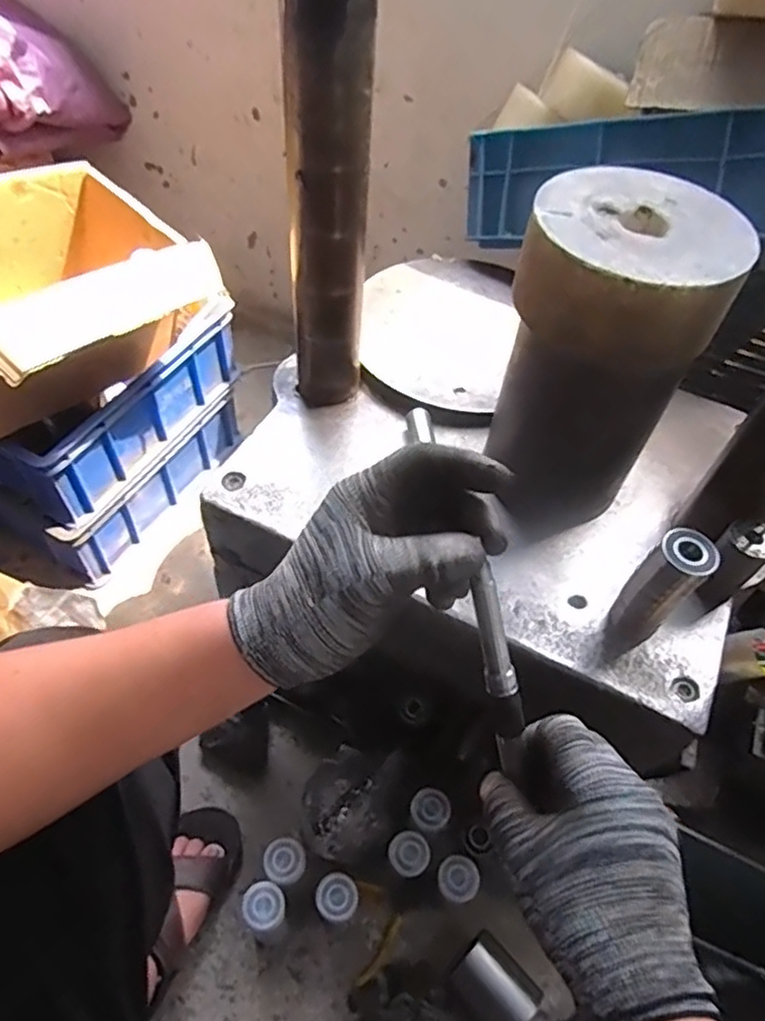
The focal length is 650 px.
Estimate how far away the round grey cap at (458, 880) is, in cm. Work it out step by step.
Edges: (458, 854), (458, 904)
Physical span: about 5.4 cm
Apparent span = 904 - 854 = 50 px
Depth = focal length * physical span / apparent span = 650 * 5.4 / 50 = 70.2 cm
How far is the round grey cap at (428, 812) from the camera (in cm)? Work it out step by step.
Edges: (430, 787), (430, 832)
Physical span: about 5.2 cm
Apparent span = 832 - 787 = 45 px
Depth = focal length * physical span / apparent span = 650 * 5.2 / 45 = 75.1 cm
